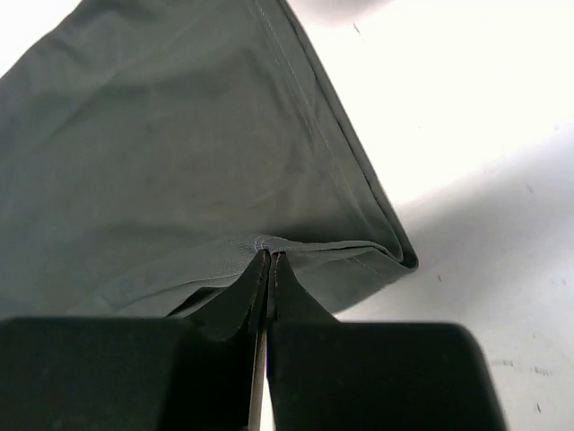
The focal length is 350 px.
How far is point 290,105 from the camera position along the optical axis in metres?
0.24

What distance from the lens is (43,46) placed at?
0.955ft

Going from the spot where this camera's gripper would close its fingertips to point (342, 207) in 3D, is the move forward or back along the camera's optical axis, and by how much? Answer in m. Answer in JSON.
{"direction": "forward", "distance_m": 0.091}

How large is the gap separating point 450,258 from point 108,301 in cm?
28.8

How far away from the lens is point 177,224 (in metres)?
0.28

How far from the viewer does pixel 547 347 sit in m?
0.22

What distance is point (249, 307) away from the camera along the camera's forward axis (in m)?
0.09

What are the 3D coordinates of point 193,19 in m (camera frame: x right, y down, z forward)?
(-0.067, -0.144, 0.249)

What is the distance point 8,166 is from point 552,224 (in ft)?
1.44

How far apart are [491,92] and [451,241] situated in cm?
9.1

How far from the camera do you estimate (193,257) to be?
0.28 metres

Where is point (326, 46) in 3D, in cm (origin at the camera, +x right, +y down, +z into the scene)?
(2.5, -11.2, 22.5)

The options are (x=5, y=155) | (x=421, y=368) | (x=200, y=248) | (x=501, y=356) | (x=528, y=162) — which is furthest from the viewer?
(x=5, y=155)

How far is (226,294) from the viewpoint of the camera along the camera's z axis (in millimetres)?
95

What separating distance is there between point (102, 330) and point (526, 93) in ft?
0.79

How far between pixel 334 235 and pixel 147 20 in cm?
21.1

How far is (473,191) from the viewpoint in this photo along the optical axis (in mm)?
214

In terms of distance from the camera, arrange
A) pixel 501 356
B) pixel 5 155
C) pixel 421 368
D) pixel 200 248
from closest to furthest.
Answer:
pixel 421 368
pixel 501 356
pixel 200 248
pixel 5 155

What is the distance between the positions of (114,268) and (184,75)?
0.579 feet

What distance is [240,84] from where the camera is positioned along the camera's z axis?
24.7 cm

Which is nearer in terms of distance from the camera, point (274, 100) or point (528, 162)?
point (528, 162)

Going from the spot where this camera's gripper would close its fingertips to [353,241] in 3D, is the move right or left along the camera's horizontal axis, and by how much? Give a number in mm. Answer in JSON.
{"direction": "right", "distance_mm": 51}

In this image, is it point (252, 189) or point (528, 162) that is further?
point (252, 189)

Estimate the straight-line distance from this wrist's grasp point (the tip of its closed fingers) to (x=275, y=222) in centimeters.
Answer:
10.8

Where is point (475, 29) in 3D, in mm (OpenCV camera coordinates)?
(108, -110, 199)

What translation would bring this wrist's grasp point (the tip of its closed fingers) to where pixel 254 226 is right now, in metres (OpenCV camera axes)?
(-0.018, -0.012, 0.113)

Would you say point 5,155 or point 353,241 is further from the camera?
point 5,155
